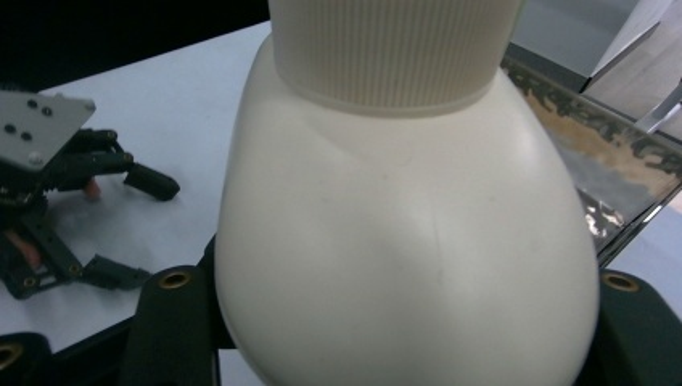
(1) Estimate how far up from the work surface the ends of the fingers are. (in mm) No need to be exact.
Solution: 160
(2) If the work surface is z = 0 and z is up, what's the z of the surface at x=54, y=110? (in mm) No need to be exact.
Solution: 118
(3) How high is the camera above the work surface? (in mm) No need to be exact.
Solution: 252
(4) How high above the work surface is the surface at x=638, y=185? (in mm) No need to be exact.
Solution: 36
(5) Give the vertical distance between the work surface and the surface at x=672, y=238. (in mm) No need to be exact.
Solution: 0
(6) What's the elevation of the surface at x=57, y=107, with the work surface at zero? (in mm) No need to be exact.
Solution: 118
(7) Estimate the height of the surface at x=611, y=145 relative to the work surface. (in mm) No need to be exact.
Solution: 54
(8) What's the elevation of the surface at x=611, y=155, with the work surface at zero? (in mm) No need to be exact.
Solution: 46
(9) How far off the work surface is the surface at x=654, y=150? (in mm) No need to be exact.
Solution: 67
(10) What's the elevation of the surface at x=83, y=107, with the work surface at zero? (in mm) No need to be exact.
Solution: 111
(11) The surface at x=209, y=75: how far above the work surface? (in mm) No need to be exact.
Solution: 0
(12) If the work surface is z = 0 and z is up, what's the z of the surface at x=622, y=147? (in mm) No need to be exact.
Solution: 56
